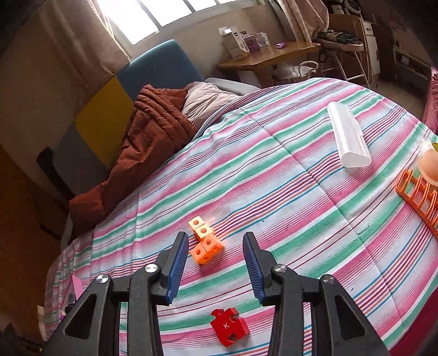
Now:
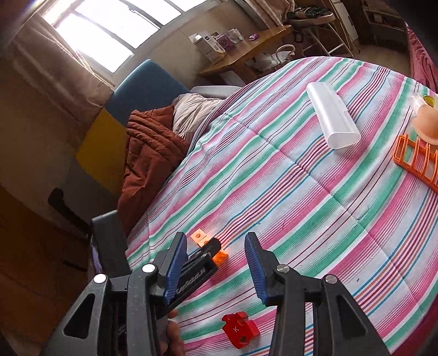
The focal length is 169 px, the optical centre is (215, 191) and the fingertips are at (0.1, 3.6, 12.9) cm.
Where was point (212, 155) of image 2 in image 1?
[221, 145]
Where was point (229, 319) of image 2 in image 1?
[219, 315]
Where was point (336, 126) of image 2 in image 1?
[352, 147]
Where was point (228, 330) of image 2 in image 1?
[217, 325]
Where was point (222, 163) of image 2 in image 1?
[231, 155]
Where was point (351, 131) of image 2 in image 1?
[364, 154]
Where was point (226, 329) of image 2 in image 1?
[215, 325]
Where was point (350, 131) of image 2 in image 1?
[363, 154]
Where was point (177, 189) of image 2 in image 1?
[177, 172]
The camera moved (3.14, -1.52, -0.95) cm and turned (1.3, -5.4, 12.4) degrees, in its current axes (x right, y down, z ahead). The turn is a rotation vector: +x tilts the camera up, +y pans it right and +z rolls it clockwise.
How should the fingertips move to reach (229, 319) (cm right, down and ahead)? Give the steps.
Same point in image 1: (219, 315)
Lens distortion: too large to triangulate
Depth by eye ≈ 15.2 cm
Right of the camera ≈ 1.6 cm
Down from the camera ≈ 14.8 cm
From the fingertips = (right, down, depth) − fingertips = (1.6, 14.8, 15.2) − (0.1, 3.6, 12.9) = (1.5, 11.2, 2.3) cm
Would the fingertips close on that exact spot? no
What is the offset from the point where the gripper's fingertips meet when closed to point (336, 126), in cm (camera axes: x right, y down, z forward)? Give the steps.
Same point in image 1: (352, 147)
Lens distortion: too large to triangulate
Depth by eye ≈ 16.4 cm
Right of the camera ≈ 15.8 cm
Down from the camera ≈ -8.4 cm
From the fingertips = (right, down, depth) − fingertips = (15.8, -8.4, 16.4) − (0.1, 3.6, 12.9) = (15.7, -12.0, 3.5) cm
Would the fingertips close on that exact spot? no
